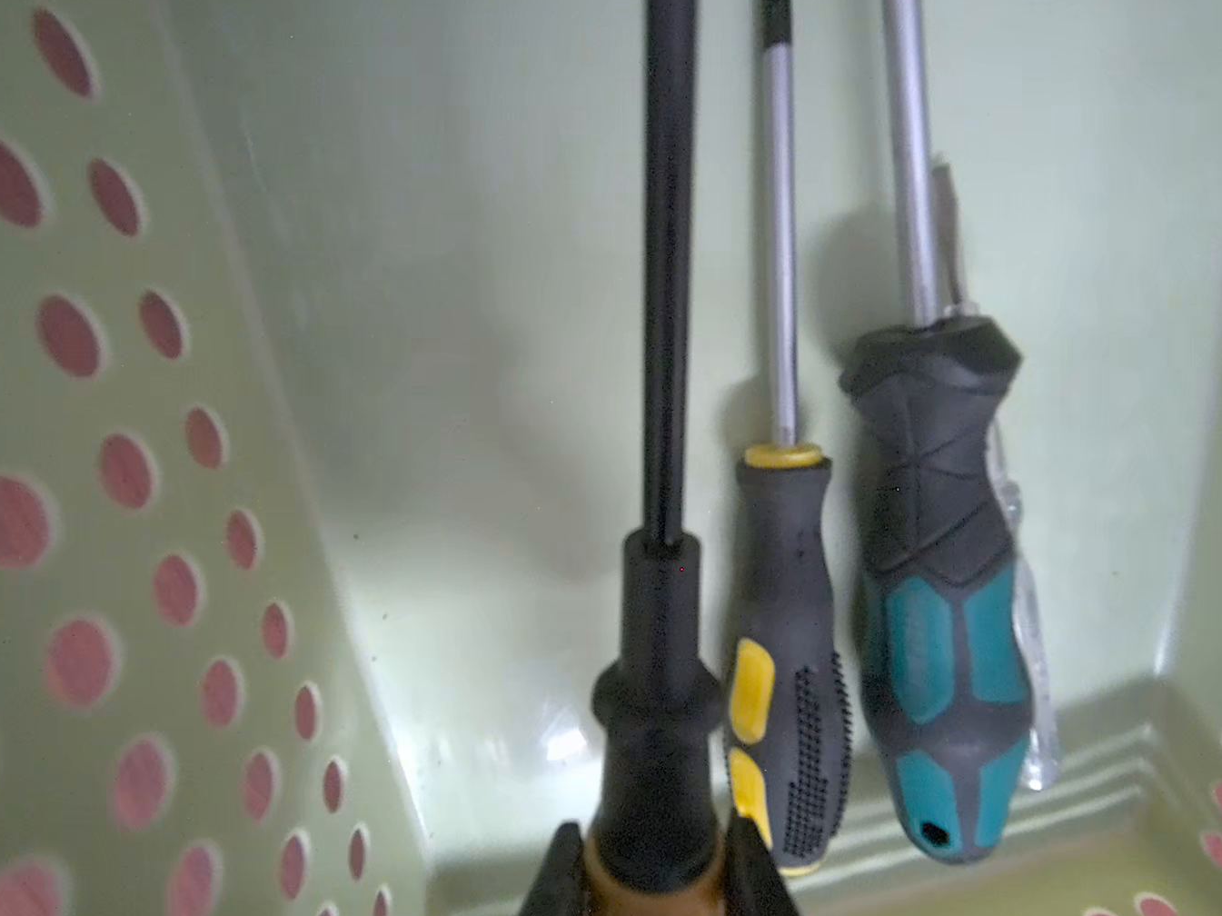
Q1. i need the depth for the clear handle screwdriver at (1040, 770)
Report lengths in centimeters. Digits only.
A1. 14.9

